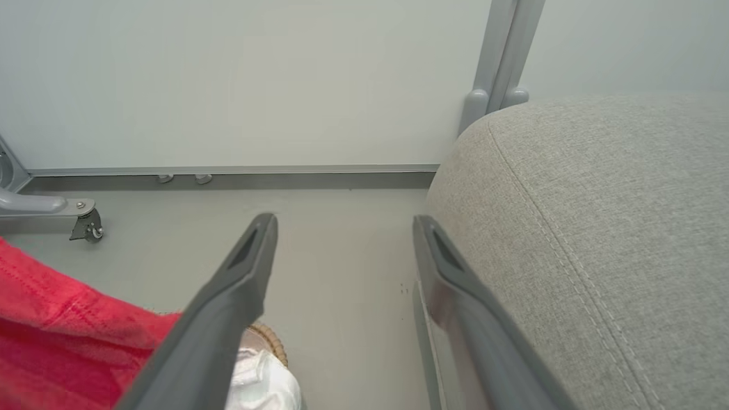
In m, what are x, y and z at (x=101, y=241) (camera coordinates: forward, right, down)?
(0.632, -0.523, 0.074)

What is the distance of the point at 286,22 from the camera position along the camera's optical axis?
1.688 ft

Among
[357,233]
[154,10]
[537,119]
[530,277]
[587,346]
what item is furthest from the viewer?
[357,233]

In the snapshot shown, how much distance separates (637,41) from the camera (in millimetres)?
564

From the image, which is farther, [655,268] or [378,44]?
[378,44]

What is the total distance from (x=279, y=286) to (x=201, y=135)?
332 mm

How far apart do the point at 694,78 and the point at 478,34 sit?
397mm

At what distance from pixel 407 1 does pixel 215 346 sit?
22.06 inches

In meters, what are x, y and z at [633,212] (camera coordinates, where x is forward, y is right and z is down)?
(0.221, 0.164, 0.005)

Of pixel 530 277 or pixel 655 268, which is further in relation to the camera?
pixel 530 277

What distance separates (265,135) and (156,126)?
211mm

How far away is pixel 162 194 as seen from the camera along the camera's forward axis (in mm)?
735

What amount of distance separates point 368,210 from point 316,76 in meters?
0.282

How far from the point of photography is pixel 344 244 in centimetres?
63.9

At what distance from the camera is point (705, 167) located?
0.780ft

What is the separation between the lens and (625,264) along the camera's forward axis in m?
0.203

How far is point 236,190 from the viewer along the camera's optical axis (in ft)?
2.456

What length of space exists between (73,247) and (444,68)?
777 millimetres

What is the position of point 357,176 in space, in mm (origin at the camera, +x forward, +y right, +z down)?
(791, -17, -67)

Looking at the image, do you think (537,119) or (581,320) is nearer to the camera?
(581,320)

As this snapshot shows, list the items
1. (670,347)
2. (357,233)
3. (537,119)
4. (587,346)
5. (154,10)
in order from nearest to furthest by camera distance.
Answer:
(670,347) < (587,346) < (537,119) < (154,10) < (357,233)

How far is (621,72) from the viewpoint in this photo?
1.964 feet

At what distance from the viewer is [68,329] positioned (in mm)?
167
